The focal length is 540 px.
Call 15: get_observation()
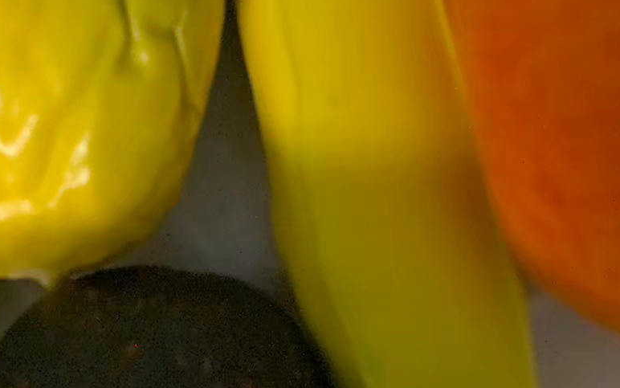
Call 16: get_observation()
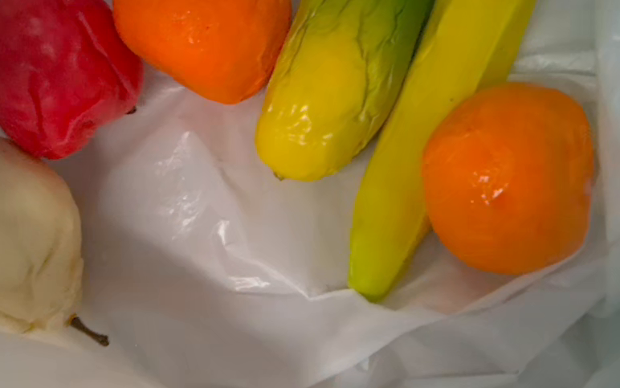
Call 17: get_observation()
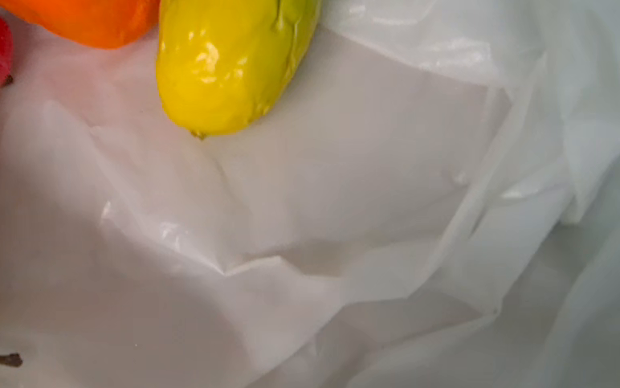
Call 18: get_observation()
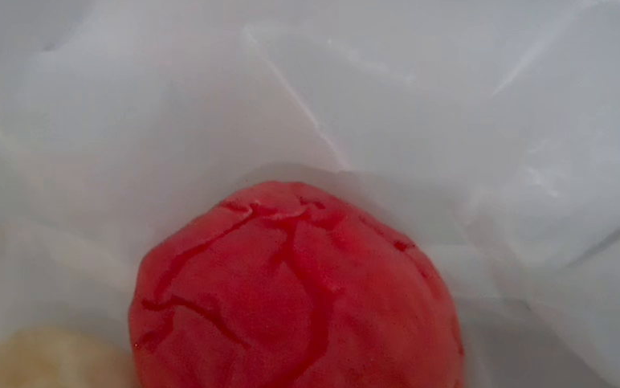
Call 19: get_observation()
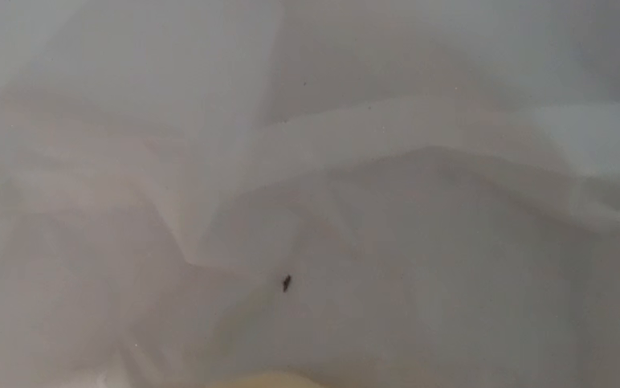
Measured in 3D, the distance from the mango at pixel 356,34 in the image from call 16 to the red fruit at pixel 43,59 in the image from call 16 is 0.117 m.
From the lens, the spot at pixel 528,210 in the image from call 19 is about 0.117 m away.
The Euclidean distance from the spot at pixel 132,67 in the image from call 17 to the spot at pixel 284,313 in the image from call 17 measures 0.099 m.
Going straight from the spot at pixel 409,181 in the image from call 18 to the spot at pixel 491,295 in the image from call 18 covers 0.035 m.
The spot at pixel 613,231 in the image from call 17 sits 0.179 m from the camera.
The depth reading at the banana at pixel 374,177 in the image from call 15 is 0.068 m.
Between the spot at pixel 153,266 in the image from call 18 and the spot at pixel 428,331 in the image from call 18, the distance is 0.066 m.
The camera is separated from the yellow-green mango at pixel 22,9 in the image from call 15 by 0.052 m.
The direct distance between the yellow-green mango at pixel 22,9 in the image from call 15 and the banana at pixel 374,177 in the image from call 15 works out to 0.044 m.
